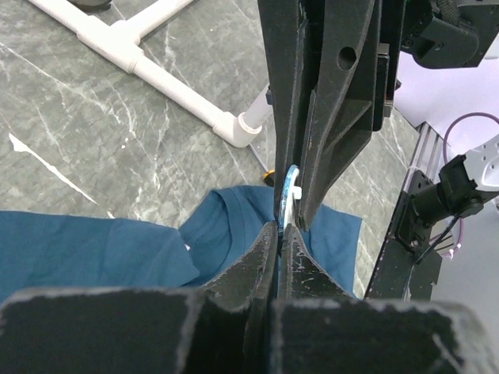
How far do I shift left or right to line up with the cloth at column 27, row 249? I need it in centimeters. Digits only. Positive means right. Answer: -22.8
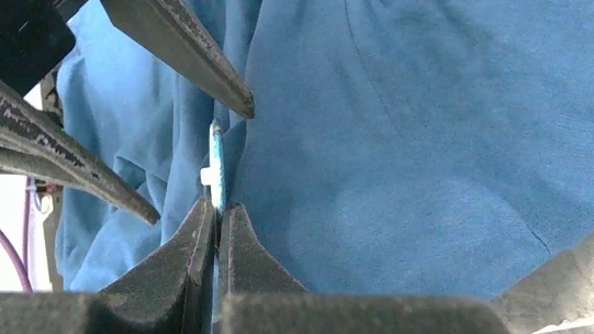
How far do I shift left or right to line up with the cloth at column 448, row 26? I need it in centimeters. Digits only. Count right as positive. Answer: 8.9
